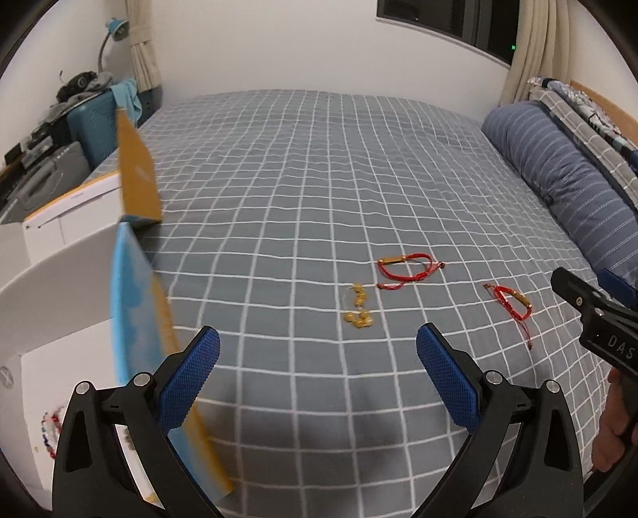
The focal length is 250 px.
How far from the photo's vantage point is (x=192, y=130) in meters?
0.656

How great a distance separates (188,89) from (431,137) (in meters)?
1.047

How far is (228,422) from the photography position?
16.8cm

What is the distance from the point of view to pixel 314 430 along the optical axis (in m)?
0.172

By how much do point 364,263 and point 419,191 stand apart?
26.3 centimetres

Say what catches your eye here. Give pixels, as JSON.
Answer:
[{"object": "teal suitcase", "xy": [96, 128]}, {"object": "beaded bracelet", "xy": [50, 428]}, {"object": "small gold chain", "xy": [359, 309]}, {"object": "white cardboard box", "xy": [64, 287]}]

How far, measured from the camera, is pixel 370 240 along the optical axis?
1.106 ft

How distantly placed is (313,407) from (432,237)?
302 millimetres

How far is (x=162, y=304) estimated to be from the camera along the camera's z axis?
221 millimetres

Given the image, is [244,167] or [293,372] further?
[244,167]

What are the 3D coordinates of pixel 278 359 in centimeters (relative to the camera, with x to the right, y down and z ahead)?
(-3.6, 9.1, 21.4)

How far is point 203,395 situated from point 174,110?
1049 mm

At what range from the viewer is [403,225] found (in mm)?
371

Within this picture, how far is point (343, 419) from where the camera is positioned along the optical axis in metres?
0.181

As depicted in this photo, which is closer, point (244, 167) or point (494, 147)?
point (244, 167)

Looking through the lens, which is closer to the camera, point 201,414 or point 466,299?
point 201,414

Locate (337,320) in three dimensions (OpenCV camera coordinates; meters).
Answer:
(0.021, 0.061, 0.248)

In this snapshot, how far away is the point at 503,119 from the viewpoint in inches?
24.65
